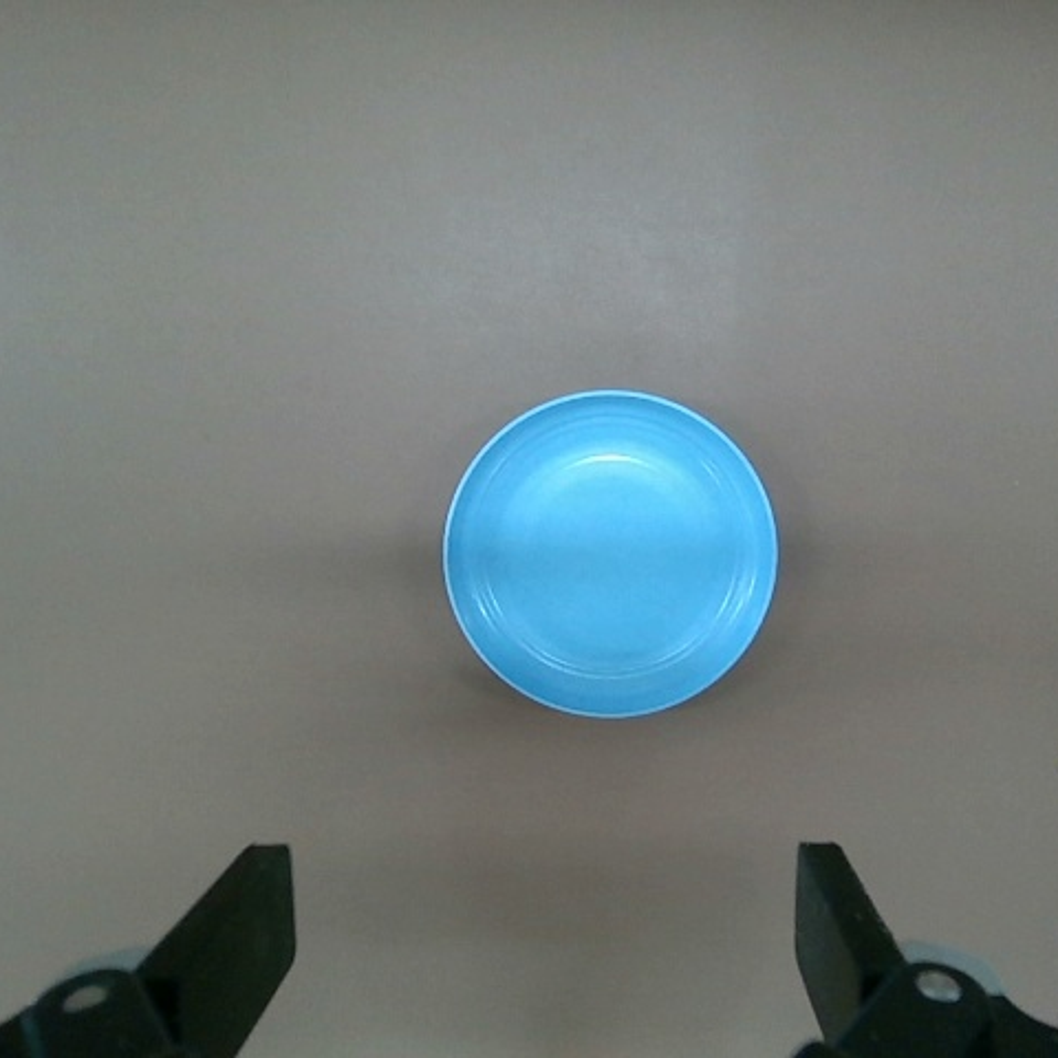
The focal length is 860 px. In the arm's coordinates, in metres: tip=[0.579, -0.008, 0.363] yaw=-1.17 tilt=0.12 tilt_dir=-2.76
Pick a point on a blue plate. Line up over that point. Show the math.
Blue plate: pixel (611, 527)
Going straight down, the gripper lands at: (585, 518)
Error right in the image: about 0.016 m
Error up in the image: about -0.006 m
Image right, in the arm's axes = (cos(yaw), sin(yaw)) = (cos(-1.17), sin(-1.17)) = (0.390, -0.921)
Image up, in the arm's axes = (-sin(yaw), cos(yaw)) = (0.921, 0.390)
Move = error right * image right + error up * image up = 0.016 * (0.390, -0.921) + (-0.006) * (0.921, 0.390) = (0.001, -0.017) m
Goal = tip + move = (0.579, -0.008) + (0.001, -0.017) = (0.580, -0.025) m
Length of the move = sqrt(0.001^2 + (-0.017)^2) = 0.017 m
Already lined up (within 0.02 m)? 0.017 < 0.02, so yes
